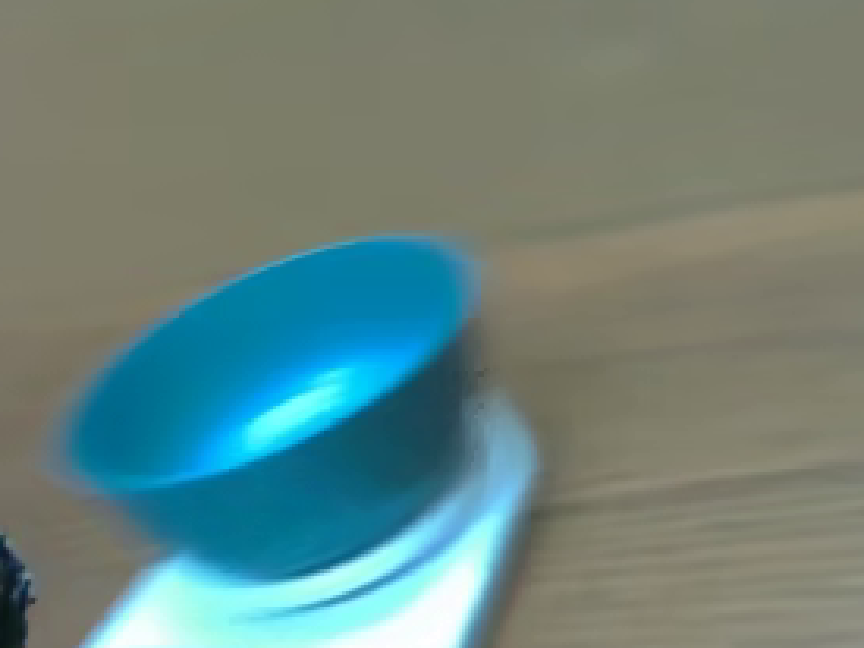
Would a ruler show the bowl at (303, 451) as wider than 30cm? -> Nope.
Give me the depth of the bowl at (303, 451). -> Approximately 32.8cm.
